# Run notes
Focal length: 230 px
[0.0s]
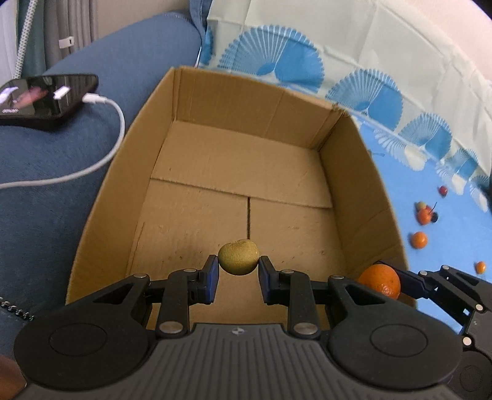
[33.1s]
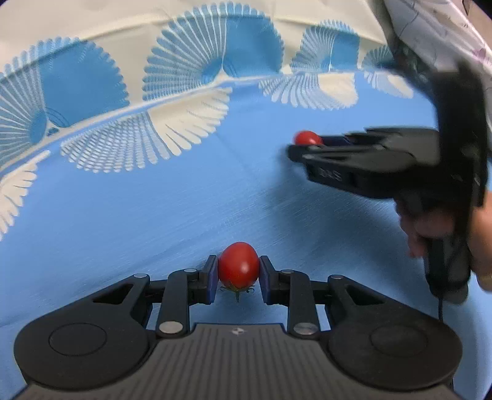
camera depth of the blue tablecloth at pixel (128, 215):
7.7 inches
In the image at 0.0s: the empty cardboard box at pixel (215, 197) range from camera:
11.5 inches
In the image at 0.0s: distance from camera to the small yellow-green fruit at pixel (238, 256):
5.4 inches
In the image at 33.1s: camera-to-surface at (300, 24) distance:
13.3 inches
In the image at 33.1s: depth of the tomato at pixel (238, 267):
5.4 inches
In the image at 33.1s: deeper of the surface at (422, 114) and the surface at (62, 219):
The surface at (422, 114)
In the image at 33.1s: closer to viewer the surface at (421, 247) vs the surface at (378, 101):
The surface at (421, 247)
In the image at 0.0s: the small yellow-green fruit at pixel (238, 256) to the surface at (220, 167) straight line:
8.0 inches
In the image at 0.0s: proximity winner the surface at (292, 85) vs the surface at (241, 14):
The surface at (241, 14)
